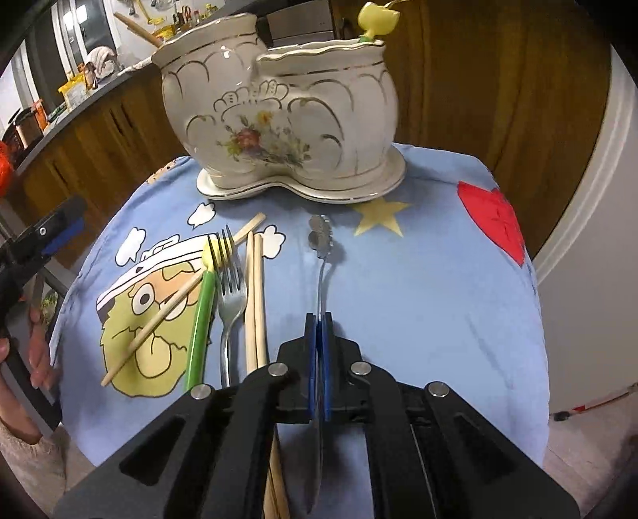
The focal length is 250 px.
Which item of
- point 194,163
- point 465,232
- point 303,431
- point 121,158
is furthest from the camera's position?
point 121,158

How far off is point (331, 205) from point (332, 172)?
3.9cm

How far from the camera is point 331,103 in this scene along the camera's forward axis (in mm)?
109

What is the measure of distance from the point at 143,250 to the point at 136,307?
67 mm

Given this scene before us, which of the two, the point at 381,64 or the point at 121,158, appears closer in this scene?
the point at 381,64

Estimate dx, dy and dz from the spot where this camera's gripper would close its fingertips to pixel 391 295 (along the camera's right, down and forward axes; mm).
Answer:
(42, -17, 6)

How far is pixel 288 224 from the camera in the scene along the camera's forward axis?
182mm

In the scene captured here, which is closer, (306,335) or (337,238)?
(306,335)

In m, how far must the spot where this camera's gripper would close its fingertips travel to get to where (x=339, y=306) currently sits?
0.02

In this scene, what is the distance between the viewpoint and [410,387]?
71 millimetres

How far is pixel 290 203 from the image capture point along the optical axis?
194mm

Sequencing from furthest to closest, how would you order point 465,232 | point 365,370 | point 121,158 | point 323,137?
point 121,158 → point 465,232 → point 323,137 → point 365,370

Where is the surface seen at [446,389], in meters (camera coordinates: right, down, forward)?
(0.042, 0.041, 0.063)

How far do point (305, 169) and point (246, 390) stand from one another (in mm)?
134

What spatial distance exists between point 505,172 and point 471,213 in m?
0.20

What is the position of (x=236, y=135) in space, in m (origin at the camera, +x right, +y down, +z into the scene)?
(-0.053, -0.084, 0.142)

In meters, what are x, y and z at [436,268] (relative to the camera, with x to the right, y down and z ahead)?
(0.074, 0.004, 0.140)

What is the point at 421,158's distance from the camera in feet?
0.67

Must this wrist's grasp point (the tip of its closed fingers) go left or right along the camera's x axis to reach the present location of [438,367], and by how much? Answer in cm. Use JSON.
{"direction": "right", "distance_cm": 6.1}

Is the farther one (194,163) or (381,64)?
(194,163)

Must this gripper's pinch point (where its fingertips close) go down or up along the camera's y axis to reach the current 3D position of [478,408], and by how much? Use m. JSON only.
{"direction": "down", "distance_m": 0.037}

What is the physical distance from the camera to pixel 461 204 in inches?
6.54

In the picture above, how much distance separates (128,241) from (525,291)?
1.145 feet

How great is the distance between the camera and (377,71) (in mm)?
105

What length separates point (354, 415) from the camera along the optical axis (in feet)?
0.21

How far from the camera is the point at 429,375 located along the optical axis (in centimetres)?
10.4

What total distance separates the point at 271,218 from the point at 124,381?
17.3 centimetres
